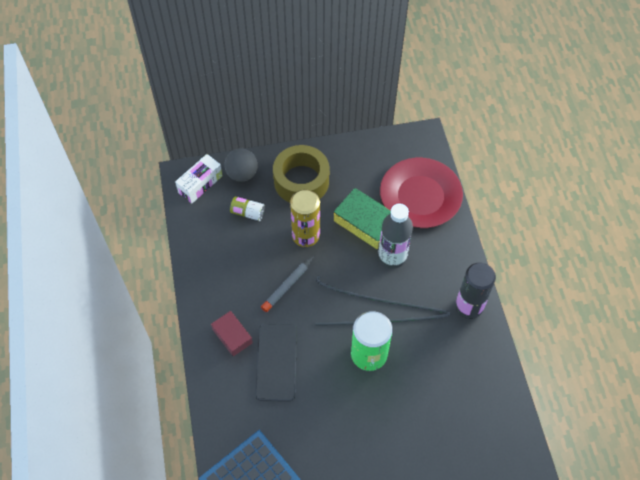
Using depth, how far is the plate at (423, 191) from the marker at (286, 285)? (in metres) A rough figure will do.

roughly 0.3 meters

In terms of distance from the camera, does the can at (475, 290) exceed the plate at (423, 191)? True or false?

false

the point at (307, 159) further than 4.1 meters from cam
True or false?

false

